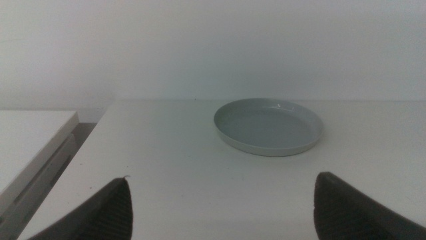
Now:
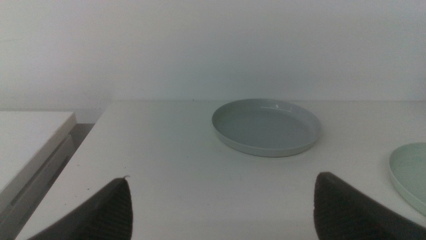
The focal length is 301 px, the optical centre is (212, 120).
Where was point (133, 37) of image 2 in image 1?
[135, 36]
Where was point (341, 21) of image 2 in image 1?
[344, 21]
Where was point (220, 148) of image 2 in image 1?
[222, 147]
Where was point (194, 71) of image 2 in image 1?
[196, 70]
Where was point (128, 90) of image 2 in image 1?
[131, 89]
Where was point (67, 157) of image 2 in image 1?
[70, 156]
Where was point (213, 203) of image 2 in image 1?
[214, 202]
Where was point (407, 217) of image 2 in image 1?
[409, 217]
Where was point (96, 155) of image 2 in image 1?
[99, 154]
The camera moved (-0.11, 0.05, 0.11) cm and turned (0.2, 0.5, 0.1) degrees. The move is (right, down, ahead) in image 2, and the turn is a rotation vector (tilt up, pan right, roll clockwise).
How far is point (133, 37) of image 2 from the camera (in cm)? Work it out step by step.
In image 1: (135, 36)
Lens distortion: small
With the camera's turn undone = (135, 36) rotated by (-0.2, -0.5, -0.1) degrees = (132, 37)
Disparity in x = 132 - 133 = -1 px, too small to triangulate
Depth by eye ≈ 58.0 cm
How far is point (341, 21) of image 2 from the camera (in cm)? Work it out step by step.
In image 1: (344, 21)
Lens distortion: small
With the camera's turn undone = (344, 21) rotated by (-0.2, -0.5, -0.1) degrees = (341, 22)
Disparity in y = 22 - 21 = 1 px, too small to triangulate
Depth by eye ≈ 57.9 cm
